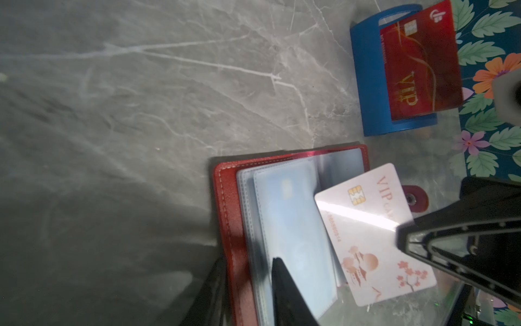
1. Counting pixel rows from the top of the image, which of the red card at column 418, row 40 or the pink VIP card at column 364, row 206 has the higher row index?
the pink VIP card
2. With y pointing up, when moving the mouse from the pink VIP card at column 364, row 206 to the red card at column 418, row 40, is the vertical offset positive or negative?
positive
